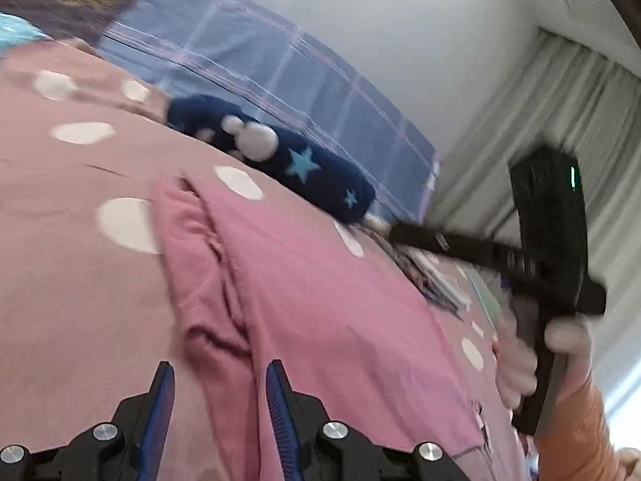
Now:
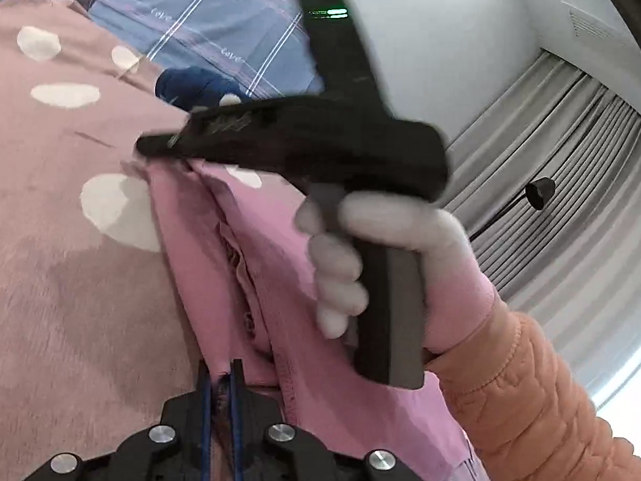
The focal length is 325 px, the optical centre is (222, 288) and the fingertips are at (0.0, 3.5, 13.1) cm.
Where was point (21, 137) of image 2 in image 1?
[47, 170]
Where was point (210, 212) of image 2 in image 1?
[207, 222]
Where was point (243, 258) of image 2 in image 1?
[227, 258]
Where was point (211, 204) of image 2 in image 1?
[209, 216]
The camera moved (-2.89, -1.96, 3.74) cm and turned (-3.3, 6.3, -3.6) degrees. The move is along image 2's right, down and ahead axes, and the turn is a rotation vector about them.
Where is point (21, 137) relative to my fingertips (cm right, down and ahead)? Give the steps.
Same point in image 1: (47, 170)
Lens distortion: too large to triangulate
Estimated depth ≈ 16.3 cm
Right of the camera ≈ -12.9 cm
Down from the camera ≈ -9.7 cm
Offset = (right, down, depth) - fingertips = (-12.9, -9.7, 16.3) - (0.0, 3.5, 13.1) = (-12.9, -13.2, 3.2) cm
Between the fingers? no
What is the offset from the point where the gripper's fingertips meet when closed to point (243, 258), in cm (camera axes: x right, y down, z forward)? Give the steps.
Same point in image 1: (227, 258)
Lens distortion: small
Without the rotation = (227, 258) rotated by (3.3, -6.3, 3.6) degrees = (194, 238)
Shift in x = 194 - 243 = -49 px
Pixels from centre = 194 - 222 = -28 px
Depth = (focal length * move right - pixels from centre * move ahead) / shift = (325 * (-2.89) - (-28) * 3.74) / (-49) = (-939.25 - (-104.72)) / (-49) = -834.53 / (-49) = 17.0 cm
Right of the camera = (x - centre x) * depth / focal length = (243 - 222) * 17.0 / 325 = 1.1 cm
Down from the camera = (y - centre y) * depth / focal length = (258 - 288) * 17.0 / 325 = -1.6 cm
Offset = (right, down, depth) - fingertips = (1.1, -1.6, 17.0) - (0.0, 3.5, 13.1) = (1.1, -5.1, 3.9) cm
Between the fingers? no
